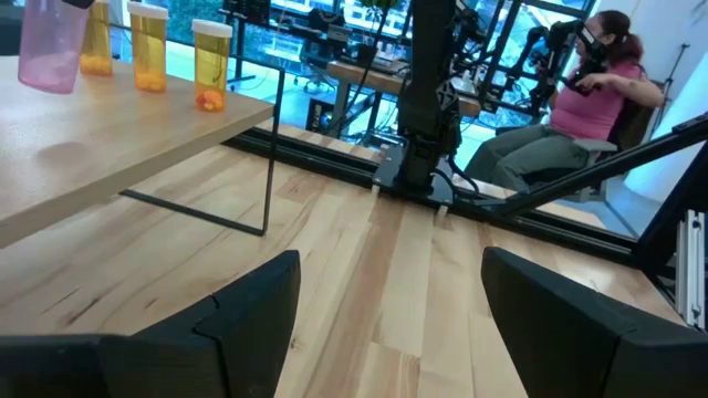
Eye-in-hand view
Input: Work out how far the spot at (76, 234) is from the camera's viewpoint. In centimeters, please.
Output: Depth: 33.2 centimeters.
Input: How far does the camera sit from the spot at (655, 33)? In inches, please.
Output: It's roughly 120.5 inches from the lens.
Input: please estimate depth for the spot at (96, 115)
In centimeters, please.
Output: It's roughly 21.8 centimeters from the lens.
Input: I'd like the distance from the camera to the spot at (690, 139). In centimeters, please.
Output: The spot at (690, 139) sits about 44.1 centimeters away.
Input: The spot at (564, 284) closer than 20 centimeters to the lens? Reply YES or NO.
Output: YES
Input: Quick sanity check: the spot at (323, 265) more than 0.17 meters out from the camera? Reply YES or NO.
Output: YES
